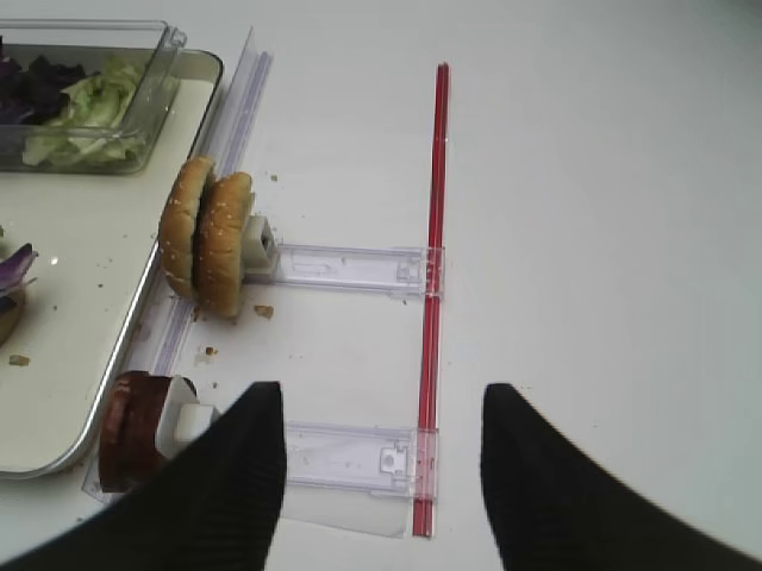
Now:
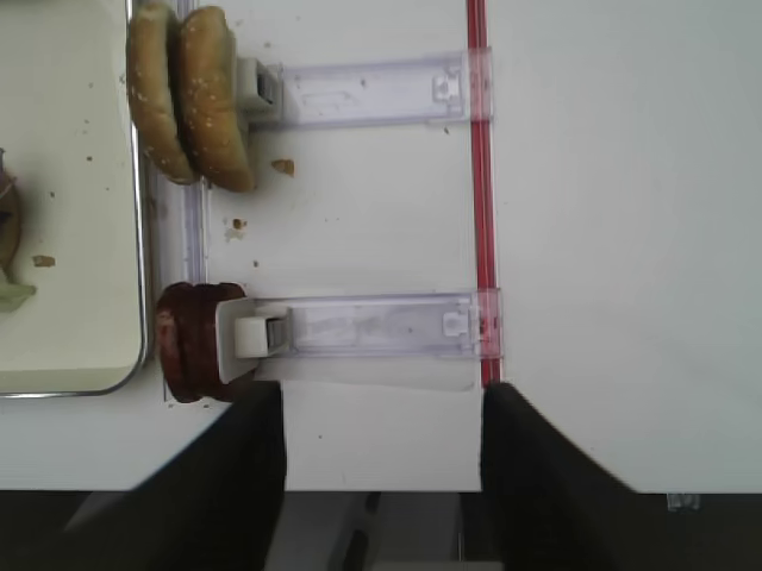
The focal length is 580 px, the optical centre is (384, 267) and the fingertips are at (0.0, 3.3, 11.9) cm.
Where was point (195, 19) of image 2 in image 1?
[232, 174]
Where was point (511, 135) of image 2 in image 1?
[457, 317]
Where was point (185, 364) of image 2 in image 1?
[124, 431]
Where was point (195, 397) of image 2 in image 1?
[122, 483]
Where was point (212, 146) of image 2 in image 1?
[217, 251]
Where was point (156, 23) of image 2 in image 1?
[204, 163]
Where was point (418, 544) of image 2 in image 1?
out of view
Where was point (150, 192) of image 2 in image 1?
[141, 317]
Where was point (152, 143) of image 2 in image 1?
[171, 238]
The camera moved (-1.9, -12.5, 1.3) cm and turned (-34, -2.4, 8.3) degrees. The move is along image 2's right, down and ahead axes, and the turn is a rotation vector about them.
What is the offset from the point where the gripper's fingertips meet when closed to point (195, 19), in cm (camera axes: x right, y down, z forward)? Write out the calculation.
Same point in image 1: (232, 174)
Lens distortion: small
With the camera's turn undone = (232, 174) rotated by (34, 2.4, -8.3) degrees = (167, -235)
Shift in y = -235 − 19 = -254 px
Pixels from centre = -235 − 267 = -502 px
Depth = (focal length × move down − pixels from centre × move ahead) / shift = (580 × (-12.5) − (-502) × 1.3) / (-254) = (-7250 − (-652.6)) / (-254) = -6597.4 / (-254) = 26.0 cm
Right of the camera = (x − centre x) × depth / focal length = (195 − 384) × 26.0 / 580 = -8.5 cm
Down from the camera = (y − centre y) × depth / focal length = (19 − 267) × 26.0 / 580 = -11.1 cm
Offset = (right, down, depth) − fingertips = (-8.5, -11.1, 26.0) − (0.0, 3.3, 11.9) = (-8.5, -14.4, 14.1) cm
Would closing now pinch that exact spot? no
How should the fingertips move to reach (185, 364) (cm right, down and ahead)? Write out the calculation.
Same point in image 1: (124, 431)
Lens distortion: small
With the camera's turn undone = (124, 431) rotated by (34, 2.4, -8.3) degrees = (155, 112)
Shift in y = 112 − 364 = -252 px
Pixels from centre = 112 − 267 = -155 px
Depth = (focal length × move down − pixels from centre × move ahead) / shift = (580 × (-12.5) − (-155) × 1.3) / (-252) = (-7250 − (-201.5)) / (-252) = -7048.5 / (-252) = 28.0 cm
Right of the camera = (x − centre x) × depth / focal length = (185 − 384) × 28.0 / 580 = -9.6 cm
Down from the camera = (y − centre y) × depth / focal length = (364 − 267) × 28.0 / 580 = 4.7 cm
Offset = (right, down, depth) − fingertips = (-9.6, 4.7, 28.0) − (0.0, 3.3, 11.9) = (-9.6, 1.4, 16.1) cm
Would closing now pinch that exact spot? no
